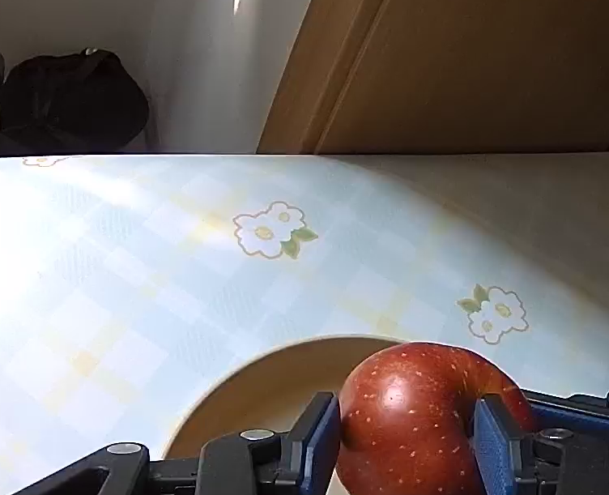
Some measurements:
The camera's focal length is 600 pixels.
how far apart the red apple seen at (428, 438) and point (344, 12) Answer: ~266 millimetres
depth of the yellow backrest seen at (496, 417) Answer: not in frame
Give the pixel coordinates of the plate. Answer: (254, 390)
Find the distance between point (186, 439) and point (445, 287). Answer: ~176 millimetres
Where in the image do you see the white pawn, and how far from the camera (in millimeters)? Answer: not in frame
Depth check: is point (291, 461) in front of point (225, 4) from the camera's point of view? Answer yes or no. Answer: yes
